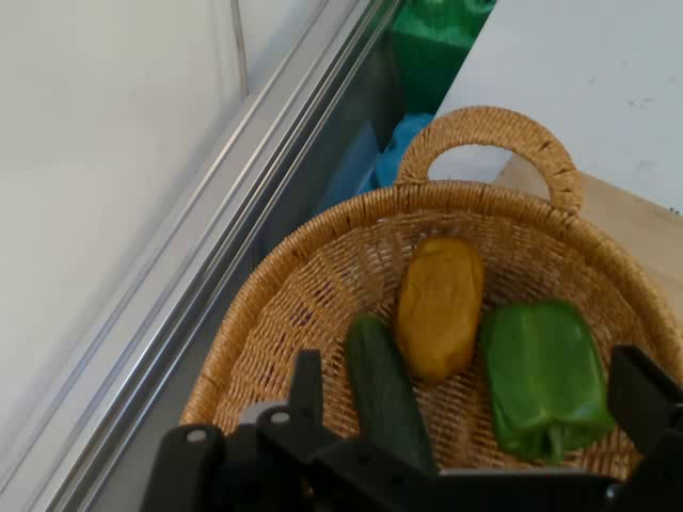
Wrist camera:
depth of point x=70, y=284 ... 54 centimeters
measured depth of point x=53, y=242 ... 51 centimeters
farther from viewpoint point x=633, y=271 vs point x=568, y=46 ... point x=568, y=46
